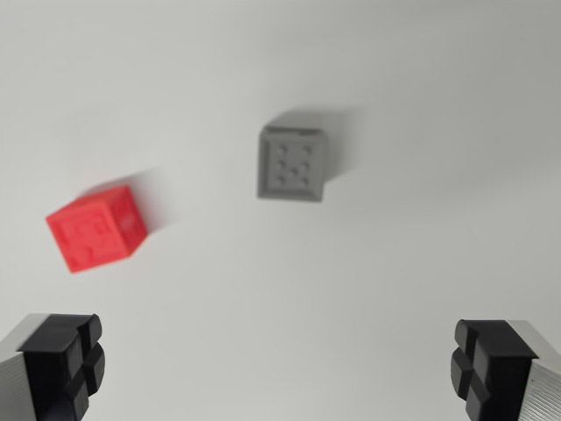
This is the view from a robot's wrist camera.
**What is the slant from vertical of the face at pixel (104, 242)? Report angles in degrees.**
86

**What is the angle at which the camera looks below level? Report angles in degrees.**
73

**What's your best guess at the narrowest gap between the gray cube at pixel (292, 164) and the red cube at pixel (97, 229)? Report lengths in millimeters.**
120

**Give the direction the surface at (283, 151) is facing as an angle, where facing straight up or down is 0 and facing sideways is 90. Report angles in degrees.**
5

